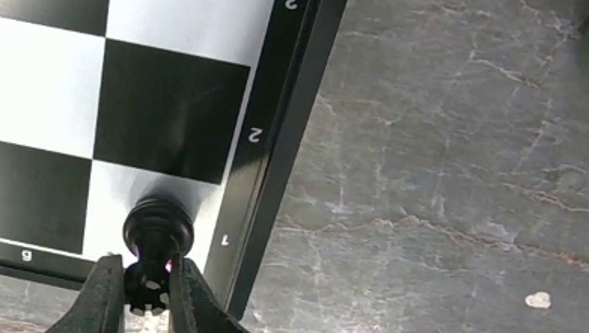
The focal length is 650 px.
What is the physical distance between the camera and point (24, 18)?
131 mm

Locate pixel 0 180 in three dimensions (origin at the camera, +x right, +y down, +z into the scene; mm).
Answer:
(-74, 3, 153)

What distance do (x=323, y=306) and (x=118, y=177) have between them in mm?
81

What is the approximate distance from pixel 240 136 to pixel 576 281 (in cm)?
10.8

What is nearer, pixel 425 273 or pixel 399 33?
pixel 399 33

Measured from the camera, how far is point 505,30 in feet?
0.515

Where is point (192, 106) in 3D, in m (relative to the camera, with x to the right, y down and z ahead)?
(-0.023, -0.013, 0.145)

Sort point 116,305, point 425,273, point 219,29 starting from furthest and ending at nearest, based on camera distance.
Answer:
point 425,273 > point 219,29 > point 116,305

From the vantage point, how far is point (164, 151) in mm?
151

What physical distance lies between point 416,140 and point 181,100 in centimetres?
6.2

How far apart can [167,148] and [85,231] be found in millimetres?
35

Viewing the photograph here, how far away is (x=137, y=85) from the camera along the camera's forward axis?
5.55 inches

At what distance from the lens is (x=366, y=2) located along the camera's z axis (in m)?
0.151

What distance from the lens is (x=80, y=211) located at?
0.159 meters

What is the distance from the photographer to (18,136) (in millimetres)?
146

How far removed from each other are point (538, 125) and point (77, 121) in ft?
0.360

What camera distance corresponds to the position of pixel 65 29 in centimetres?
13.3

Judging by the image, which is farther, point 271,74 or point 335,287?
point 335,287

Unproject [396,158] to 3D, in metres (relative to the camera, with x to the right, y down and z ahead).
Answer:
(0.025, -0.002, 0.174)

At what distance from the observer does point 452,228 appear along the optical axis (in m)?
0.187

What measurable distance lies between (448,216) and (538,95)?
38 mm

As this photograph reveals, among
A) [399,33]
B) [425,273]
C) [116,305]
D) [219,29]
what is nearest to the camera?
[116,305]

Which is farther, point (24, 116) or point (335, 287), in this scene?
point (335, 287)
